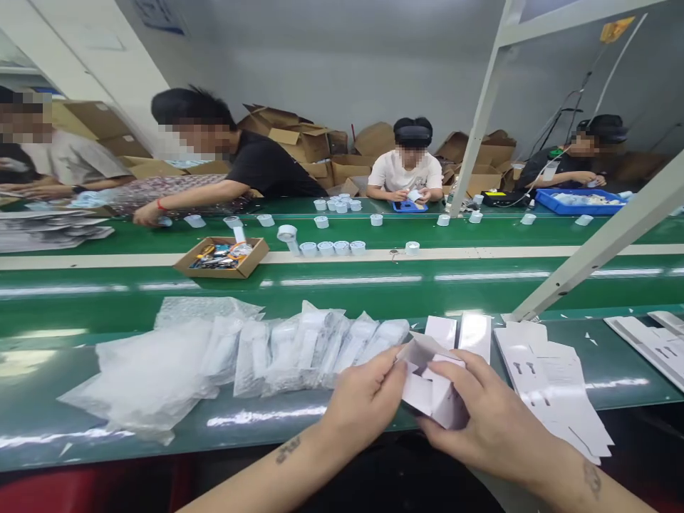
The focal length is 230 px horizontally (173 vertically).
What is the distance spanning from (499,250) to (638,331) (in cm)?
52.0

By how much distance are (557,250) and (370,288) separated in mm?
845

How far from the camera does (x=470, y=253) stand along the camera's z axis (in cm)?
80.7

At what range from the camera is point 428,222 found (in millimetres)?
1051

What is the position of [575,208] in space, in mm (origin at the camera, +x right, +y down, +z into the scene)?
(1197, -333, 900)

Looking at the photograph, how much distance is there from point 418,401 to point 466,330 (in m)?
0.368

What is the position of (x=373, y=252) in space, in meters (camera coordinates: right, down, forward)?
(0.123, -0.019, 0.880)

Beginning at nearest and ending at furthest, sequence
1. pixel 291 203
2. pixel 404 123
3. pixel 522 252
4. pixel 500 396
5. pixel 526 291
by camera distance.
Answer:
pixel 500 396 → pixel 526 291 → pixel 522 252 → pixel 404 123 → pixel 291 203

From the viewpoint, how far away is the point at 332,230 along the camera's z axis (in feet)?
3.714

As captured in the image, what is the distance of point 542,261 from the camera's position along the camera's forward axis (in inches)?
29.43

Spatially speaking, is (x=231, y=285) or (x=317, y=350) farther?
(x=231, y=285)

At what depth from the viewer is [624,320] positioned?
1.559 ft

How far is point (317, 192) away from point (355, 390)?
1.401m

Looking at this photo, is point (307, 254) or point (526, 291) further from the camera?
point (307, 254)

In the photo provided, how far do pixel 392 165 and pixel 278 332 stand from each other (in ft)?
4.024

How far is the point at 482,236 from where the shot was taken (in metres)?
1.057

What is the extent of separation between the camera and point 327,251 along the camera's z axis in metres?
0.902

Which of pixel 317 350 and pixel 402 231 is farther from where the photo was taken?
pixel 402 231

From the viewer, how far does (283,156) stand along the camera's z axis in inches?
48.54

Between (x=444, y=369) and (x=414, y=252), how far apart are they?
2.195 feet

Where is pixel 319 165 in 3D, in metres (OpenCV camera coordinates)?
(-0.259, -1.524, 3.033)

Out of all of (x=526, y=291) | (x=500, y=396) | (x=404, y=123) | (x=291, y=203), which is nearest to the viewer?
(x=500, y=396)

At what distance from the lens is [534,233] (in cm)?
101.9
